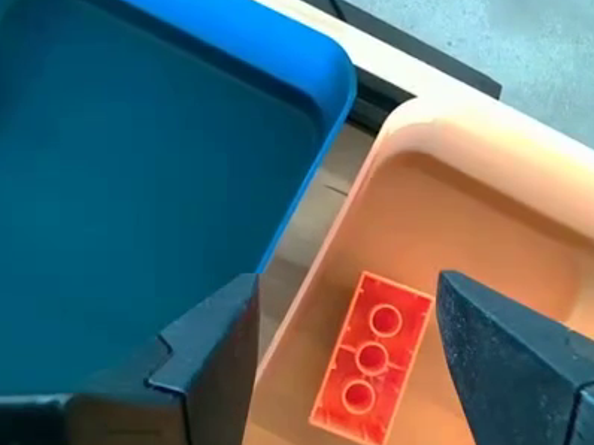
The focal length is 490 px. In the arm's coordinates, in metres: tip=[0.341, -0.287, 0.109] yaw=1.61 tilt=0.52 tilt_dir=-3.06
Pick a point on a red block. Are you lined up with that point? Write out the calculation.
Red block: at (390, 311)
Spot straight below the gripper: (337, 288)
Offset right in the picture ~ 0.022 m
Offset up in the picture ~ -0.009 m
Picture right, in the arm's axes = (cos(yaw), sin(yaw)) = (cos(1.61), sin(1.61)) = (-0.039, 0.999)
Picture up, in the arm's axes = (-sin(yaw), cos(yaw)) = (-0.999, -0.039)
Move = offset right * picture right + offset up * picture up = 0.022 * (-0.039, 0.999) + (-0.009) * (-0.999, -0.039) = (0.008, 0.022) m
Target = tip + move = (0.341, -0.287) + (0.008, 0.022) = (0.349, -0.265) m
Distance to move = sqrt(0.008**2 + 0.022**2) = 0.023 m
Lined up (within 0.02 m)? 0.023 >= 0.02, so no
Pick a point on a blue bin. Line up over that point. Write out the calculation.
Blue bin: at (84, 111)
Spot straight below the gripper: (337, 288)
Offset right in the picture ~ -0.122 m
Offset up in the picture ~ 0.085 m
Picture right, in the arm's axes = (cos(yaw), sin(yaw)) = (cos(1.61), sin(1.61)) = (-0.039, 0.999)
Picture up, in the arm's axes = (-sin(yaw), cos(yaw)) = (-0.999, -0.039)
Move = offset right * picture right + offset up * picture up = -0.122 * (-0.039, 0.999) + 0.085 * (-0.999, -0.039) = (-0.080, -0.125) m
Target = tip + move = (0.341, -0.287) + (-0.080, -0.125) = (0.261, -0.412) m
Distance to move = sqrt((-0.080)**2 + (-0.125)**2) = 0.148 m
Lined up already (within 0.02 m)? 0.148 >= 0.02, so no
